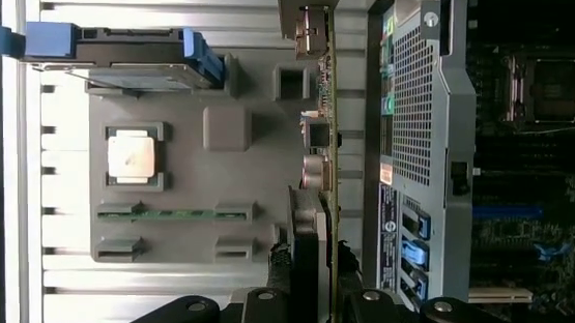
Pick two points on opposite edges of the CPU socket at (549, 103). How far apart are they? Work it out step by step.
Real size ≈ 7.6 cm
Endpoints: (549, 132), (551, 52)
Size in the image = √((551 − 549)² + (132 − 52)²) = 80 px
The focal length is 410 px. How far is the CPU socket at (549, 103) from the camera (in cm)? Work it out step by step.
Depth = focal length × real size / size in the image = 410 × 7.6 / 80 = 39.0 cm
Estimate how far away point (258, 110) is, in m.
0.397
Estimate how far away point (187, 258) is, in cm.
39.8
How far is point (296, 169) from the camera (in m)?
0.400
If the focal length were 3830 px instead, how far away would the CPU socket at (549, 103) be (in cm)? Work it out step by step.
Depth = focal length × real size / size in the image = 3830 × 7.6 / 80 = 363.9 cm
